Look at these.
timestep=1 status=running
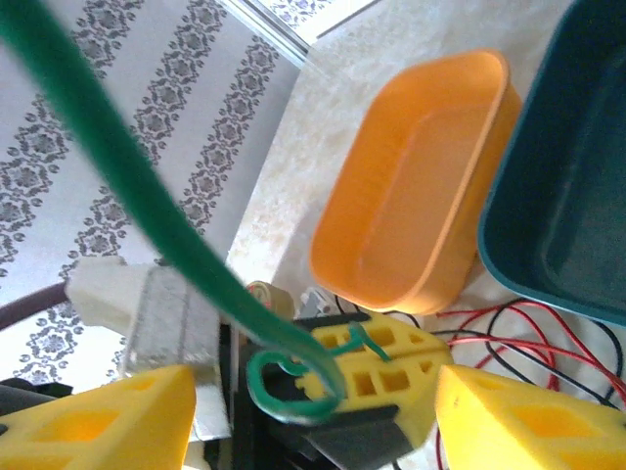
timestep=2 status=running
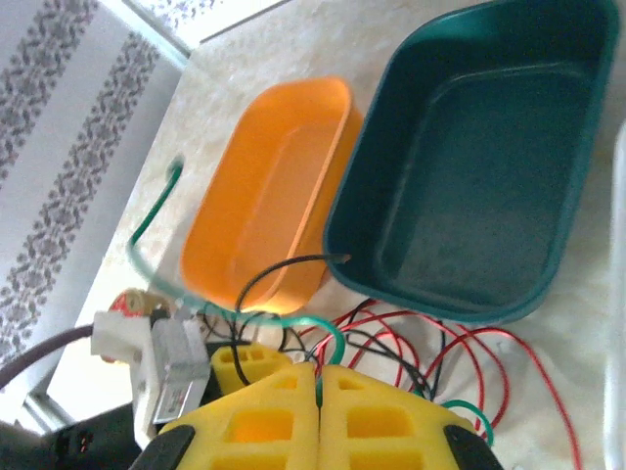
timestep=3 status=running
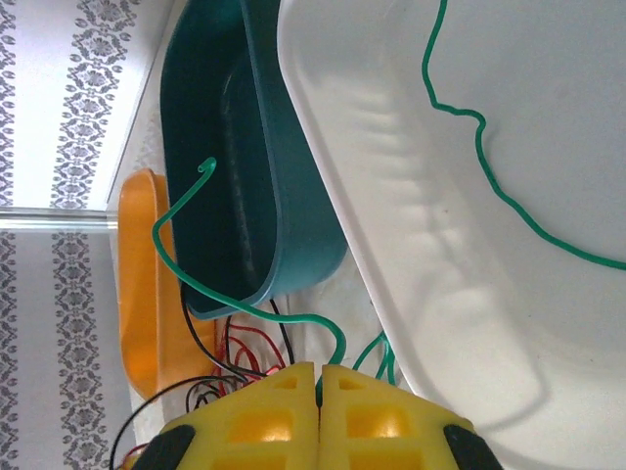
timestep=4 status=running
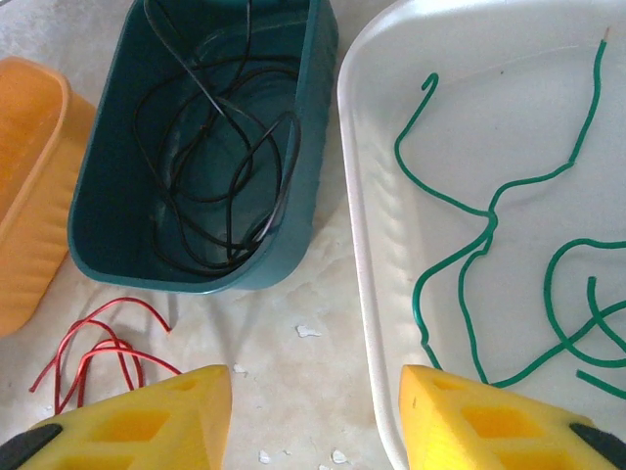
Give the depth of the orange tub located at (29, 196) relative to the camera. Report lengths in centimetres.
Approximately 28.7 centimeters.
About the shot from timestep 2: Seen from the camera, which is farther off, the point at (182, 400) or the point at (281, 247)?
The point at (281, 247).
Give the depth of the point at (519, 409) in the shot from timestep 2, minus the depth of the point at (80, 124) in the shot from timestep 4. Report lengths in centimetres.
-6.2 centimeters.
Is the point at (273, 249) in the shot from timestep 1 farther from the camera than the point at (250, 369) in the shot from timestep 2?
Yes.
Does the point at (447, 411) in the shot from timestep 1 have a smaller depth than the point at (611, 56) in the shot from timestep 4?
Yes.
